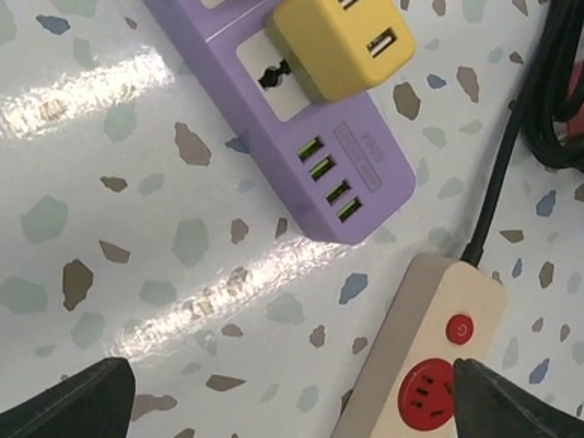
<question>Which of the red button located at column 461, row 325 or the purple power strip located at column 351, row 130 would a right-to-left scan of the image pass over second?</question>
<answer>the purple power strip</answer>
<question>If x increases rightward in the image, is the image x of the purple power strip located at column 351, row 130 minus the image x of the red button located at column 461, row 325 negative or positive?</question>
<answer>negative</answer>
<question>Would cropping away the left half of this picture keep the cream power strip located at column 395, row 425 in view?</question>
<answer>yes</answer>
